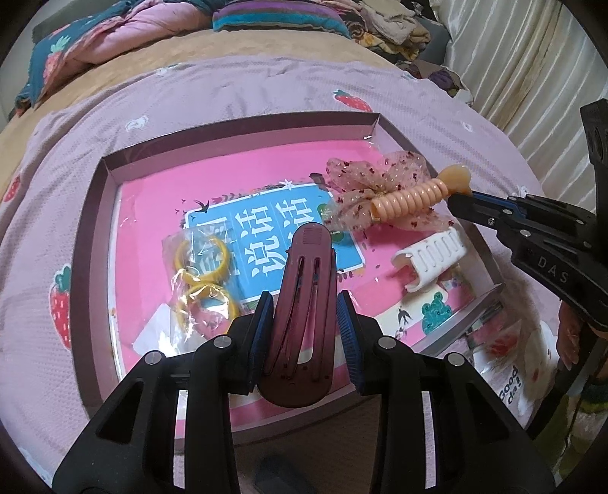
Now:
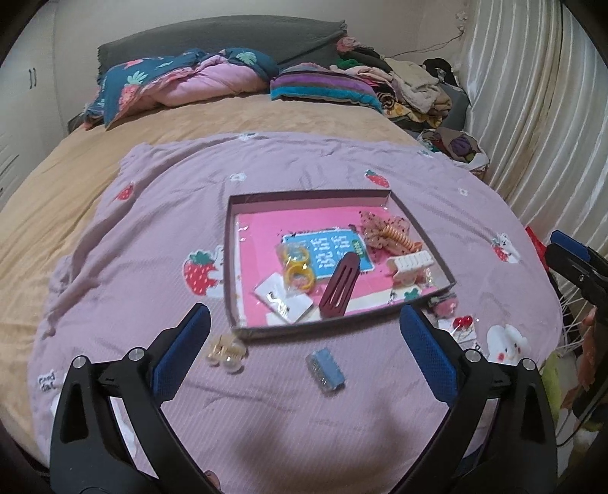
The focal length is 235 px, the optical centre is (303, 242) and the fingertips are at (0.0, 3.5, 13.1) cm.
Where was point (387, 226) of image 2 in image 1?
[384, 176]
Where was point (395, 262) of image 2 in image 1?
[411, 259]
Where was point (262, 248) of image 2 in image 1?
[148, 245]
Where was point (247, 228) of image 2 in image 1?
[131, 207]
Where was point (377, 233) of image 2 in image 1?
[364, 194]
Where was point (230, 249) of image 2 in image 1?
[95, 257]
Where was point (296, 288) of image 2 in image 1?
[204, 331]
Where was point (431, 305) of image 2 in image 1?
[471, 332]
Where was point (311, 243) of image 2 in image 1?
[236, 220]
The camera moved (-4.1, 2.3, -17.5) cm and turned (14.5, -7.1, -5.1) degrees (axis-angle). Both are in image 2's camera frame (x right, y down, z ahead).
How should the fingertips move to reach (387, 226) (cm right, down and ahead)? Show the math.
Match in image 1: (384, 176)
Lens distortion: small
With the camera's turn undone = (384, 176) rotated by (-14.5, 7.1, 5.1) degrees = (418, 244)
Disparity in x = 418 − 387 = 31 px
Pixels from centre = 418 − 303 = 115 px
Depth = (focal length × move right − pixels from centre × move ahead) / disparity = (235 × (-4.1) − 115 × (-17.5)) / 31 = (-963.5 − (-2012.5)) / 31 = 1049 / 31 = 33.8 cm
Right of the camera ≈ 12.8 cm
Down from the camera ≈ -2.5 cm
From the fingertips = (right, down, depth) − fingertips = (12.8, -2.5, 33.8) − (0.0, 3.5, 13.1) = (12.8, -6.0, 20.7) cm
Between the fingers? no
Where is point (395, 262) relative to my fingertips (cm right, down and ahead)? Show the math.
Match in image 1: (411, 259)
Lens distortion: small
With the camera's turn undone = (411, 259) rotated by (-14.5, 7.1, 5.1) degrees = (452, 337)
Disparity in y = 337 − 262 = 75 px
Pixels from centre = 337 − 242 = 95 px
Depth = (focal length × move down − pixels from centre × move ahead) / disparity = (235 × 2.3 − 95 × (-17.5)) / 75 = (540.5 − (-1662.5)) / 75 = 2203 / 75 = 29.4 cm
Right of the camera ≈ 12.1 cm
Down from the camera ≈ 2.6 cm
From the fingertips = (right, down, depth) − fingertips = (12.1, 2.6, 29.4) − (0.0, 3.5, 13.1) = (12.1, -0.9, 16.3) cm
Between the fingers? no
